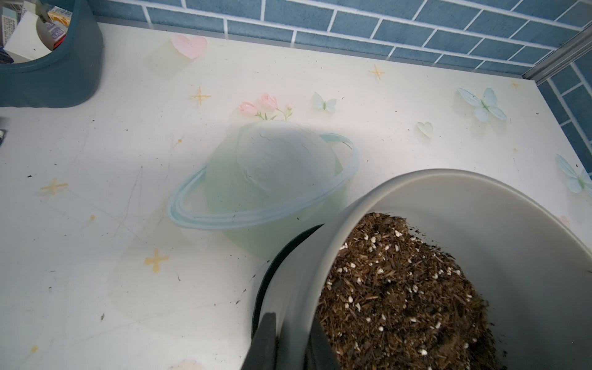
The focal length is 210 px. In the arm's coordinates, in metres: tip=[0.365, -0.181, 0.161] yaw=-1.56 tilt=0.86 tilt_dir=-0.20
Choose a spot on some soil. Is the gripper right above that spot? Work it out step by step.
Soil: at (401, 310)
Where the gripper would land: (257, 296)
Offset right in the picture ~ 0.100 m
Offset up in the picture ~ -0.006 m
Picture right, in the arm's axes = (cos(yaw), sin(yaw)) = (cos(-1.56), sin(-1.56)) = (0.011, -1.000)
Picture up, in the arm's axes = (-sin(yaw), cos(yaw)) = (1.000, 0.011)
Move = offset right * picture right + offset up * picture up = 0.100 * (0.011, -1.000) + (-0.006) * (1.000, 0.011) = (-0.005, -0.100) m
New position = tip + move = (0.365, -0.181) + (-0.005, -0.100) = (0.360, -0.281) m
Distance to move = sqrt((-0.005)**2 + (-0.100)**2) = 0.100 m
Lined up (within 0.02 m)? 0.100 >= 0.02, so no
